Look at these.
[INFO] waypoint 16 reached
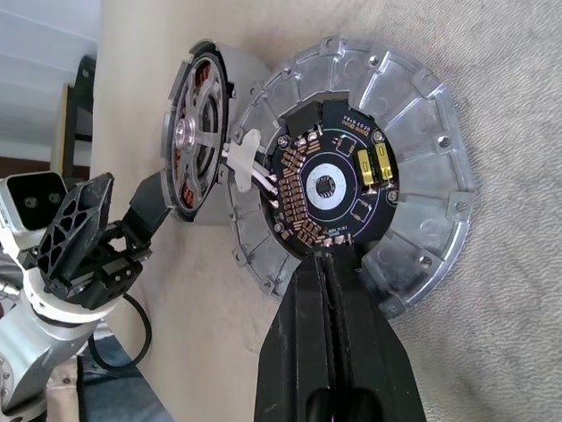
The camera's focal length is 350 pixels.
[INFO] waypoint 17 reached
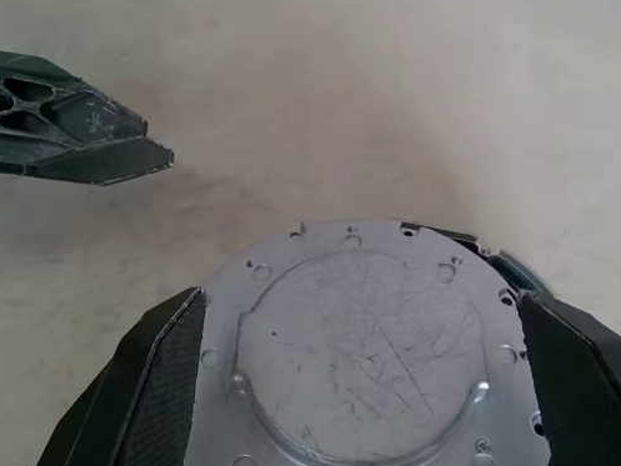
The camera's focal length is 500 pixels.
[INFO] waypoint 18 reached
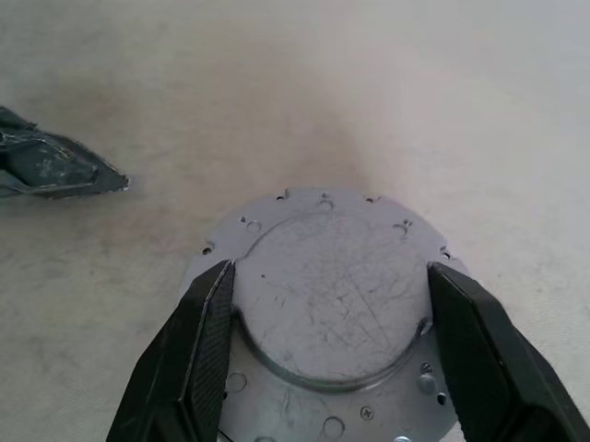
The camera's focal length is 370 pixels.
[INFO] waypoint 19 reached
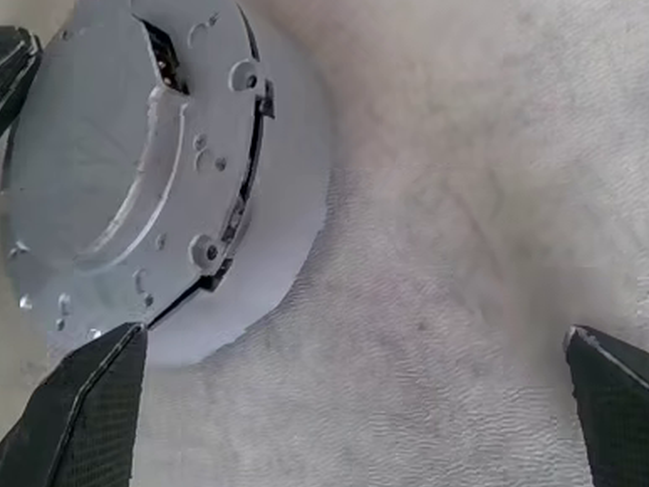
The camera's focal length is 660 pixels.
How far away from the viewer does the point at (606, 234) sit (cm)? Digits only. 11.3
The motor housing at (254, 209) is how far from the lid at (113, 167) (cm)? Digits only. 3.2
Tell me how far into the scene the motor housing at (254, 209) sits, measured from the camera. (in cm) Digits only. 12.2
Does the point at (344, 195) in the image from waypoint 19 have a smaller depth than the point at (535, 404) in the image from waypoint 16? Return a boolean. False
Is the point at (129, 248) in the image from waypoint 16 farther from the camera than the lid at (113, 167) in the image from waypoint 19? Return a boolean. True
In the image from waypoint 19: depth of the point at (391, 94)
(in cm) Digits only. 14.3
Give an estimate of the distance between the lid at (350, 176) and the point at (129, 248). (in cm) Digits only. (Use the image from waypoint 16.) 19.9
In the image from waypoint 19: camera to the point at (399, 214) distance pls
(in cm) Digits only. 13.7
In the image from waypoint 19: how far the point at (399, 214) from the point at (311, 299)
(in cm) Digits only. 2.8
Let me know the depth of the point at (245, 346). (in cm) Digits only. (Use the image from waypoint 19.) 15.5
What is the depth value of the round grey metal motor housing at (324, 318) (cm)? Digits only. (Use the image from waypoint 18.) 9.1
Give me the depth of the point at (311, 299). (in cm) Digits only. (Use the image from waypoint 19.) 14.6
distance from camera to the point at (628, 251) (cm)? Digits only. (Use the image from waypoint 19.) 11.1
